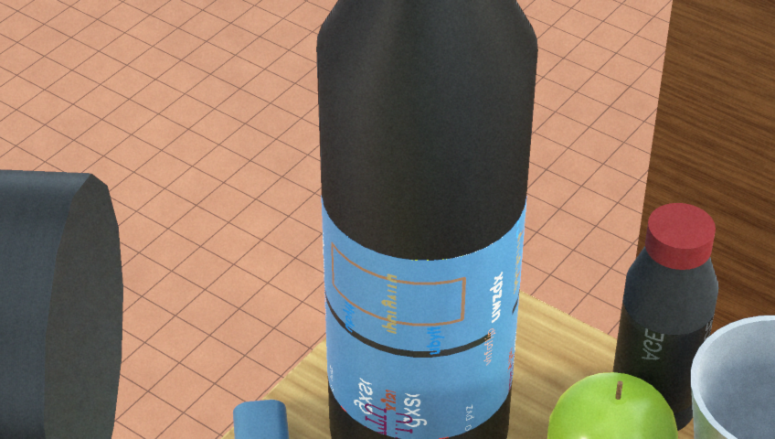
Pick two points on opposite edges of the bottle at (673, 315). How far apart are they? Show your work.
Actual size: about 4.2 cm
Endpoints: (621, 306), (712, 322)
Size in pixels = sqrt((712 - 621)^2 + (322 - 306)^2) = 92 px
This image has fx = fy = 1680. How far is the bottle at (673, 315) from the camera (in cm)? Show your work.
Depth = focal length * actual size / size in pixels = 1680 * 4.2 / 92 = 76.7 cm
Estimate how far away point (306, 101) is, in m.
2.481
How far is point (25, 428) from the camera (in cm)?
28.3
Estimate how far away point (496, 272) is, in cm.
70.9
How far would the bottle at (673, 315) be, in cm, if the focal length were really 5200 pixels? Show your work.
Depth = focal length * actual size / size in pixels = 5200 * 4.2 / 92 = 237.4 cm
